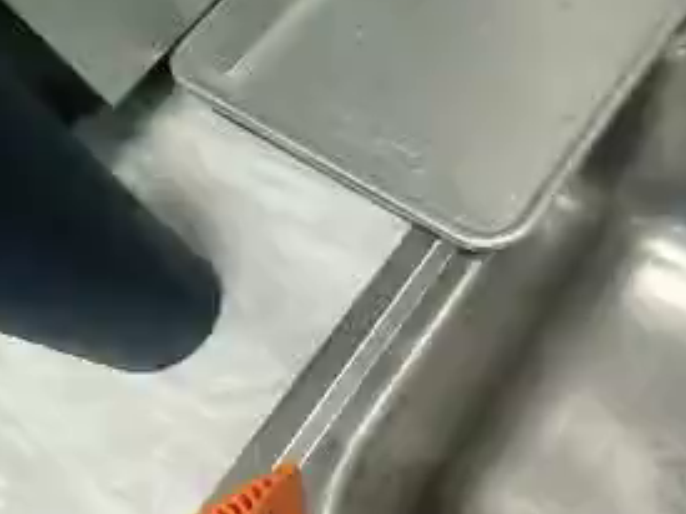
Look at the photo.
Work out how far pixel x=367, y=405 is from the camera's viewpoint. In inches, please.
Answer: 11.9in
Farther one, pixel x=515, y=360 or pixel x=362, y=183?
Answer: pixel x=515, y=360
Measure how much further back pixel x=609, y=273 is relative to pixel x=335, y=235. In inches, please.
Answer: 4.9in
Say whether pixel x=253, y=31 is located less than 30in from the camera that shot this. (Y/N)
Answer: Y
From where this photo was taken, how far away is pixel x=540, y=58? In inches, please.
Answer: 14.3in
